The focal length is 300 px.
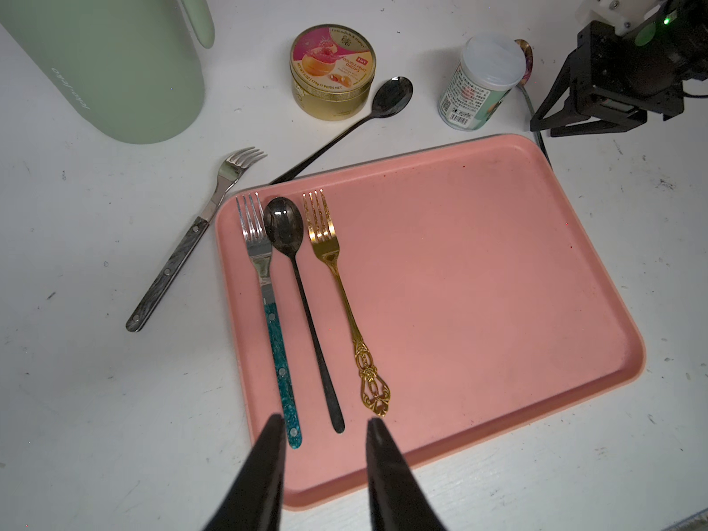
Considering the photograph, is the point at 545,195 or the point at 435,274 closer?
the point at 435,274

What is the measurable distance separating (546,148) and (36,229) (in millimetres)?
571

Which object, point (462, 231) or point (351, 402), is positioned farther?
point (462, 231)

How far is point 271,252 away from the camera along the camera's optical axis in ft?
0.94

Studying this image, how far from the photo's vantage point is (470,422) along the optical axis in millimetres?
281

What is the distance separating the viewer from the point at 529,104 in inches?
15.80

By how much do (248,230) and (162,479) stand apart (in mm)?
210

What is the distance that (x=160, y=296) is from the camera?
0.861 feet

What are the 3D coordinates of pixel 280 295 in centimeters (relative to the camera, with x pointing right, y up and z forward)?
(-7.2, -2.7, 28.4)

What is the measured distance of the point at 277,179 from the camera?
0.32m

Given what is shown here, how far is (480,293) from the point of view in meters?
0.32

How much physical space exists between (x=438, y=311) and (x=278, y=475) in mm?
247

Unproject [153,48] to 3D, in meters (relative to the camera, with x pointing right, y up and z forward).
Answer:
(-0.169, 0.171, 0.233)

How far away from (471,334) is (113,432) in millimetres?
328

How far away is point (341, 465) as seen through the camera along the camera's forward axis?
9.98 inches

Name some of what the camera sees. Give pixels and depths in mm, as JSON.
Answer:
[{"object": "gold fork", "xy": [325, 243], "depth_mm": 301}, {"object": "teal-handled fork", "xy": [259, 256], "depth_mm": 283}, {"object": "pink tray", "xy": [484, 285], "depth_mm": 321}, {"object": "long black spoon", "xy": [392, 98], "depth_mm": 354}, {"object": "dark-handled fork", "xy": [185, 248], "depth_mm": 273}]

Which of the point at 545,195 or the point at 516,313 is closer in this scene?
the point at 516,313

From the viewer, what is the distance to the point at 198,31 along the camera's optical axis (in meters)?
0.22
